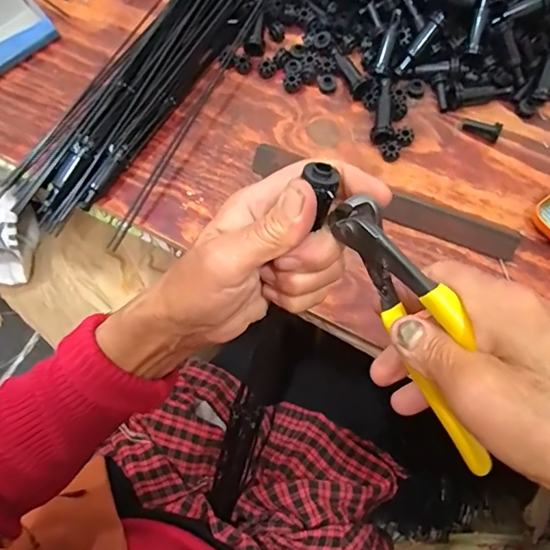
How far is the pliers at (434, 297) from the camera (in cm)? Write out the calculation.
Opposite edges: (347, 197), (492, 468)
Physical size across the view ≈ 15.3 cm
Apparent size = √((492 − 347)² + (468 − 197)²) = 307 px
Focal length ≈ 470 px
Depth = focal length × physical size / apparent size = 470 × 15.3 / 307 = 23.4 cm
